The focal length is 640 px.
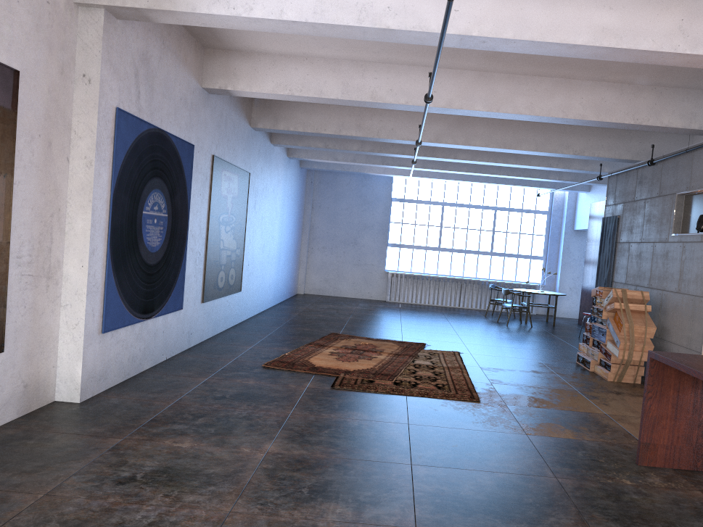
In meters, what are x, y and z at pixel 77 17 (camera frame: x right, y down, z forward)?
(-2.36, -2.12, 5.74)

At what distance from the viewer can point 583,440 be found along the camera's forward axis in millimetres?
5804

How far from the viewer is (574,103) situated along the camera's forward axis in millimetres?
8188

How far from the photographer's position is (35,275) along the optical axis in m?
5.40

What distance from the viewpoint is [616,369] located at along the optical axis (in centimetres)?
878

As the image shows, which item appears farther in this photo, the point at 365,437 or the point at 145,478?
the point at 365,437

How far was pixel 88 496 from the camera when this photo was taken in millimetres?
3883

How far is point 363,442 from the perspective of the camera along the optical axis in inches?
208

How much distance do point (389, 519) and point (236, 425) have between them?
2062 millimetres

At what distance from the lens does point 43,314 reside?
5.56 meters

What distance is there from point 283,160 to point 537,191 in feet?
25.7

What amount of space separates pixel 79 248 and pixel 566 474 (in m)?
4.52

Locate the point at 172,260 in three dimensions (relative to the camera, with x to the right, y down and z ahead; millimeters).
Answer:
(-2165, -33, 7912)

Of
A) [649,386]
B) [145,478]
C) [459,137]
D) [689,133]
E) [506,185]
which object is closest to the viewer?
[145,478]

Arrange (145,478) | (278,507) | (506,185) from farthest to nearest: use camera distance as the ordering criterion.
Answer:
(506,185) → (145,478) → (278,507)

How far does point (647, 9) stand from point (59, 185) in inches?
205

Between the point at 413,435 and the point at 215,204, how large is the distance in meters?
5.24

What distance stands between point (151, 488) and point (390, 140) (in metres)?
8.29

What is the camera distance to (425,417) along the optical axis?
6.19 m

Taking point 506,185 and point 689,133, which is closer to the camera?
point 689,133

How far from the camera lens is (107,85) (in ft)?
19.3

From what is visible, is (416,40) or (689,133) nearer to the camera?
(416,40)

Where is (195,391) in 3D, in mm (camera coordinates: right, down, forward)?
(-1576, 1296, 6578)
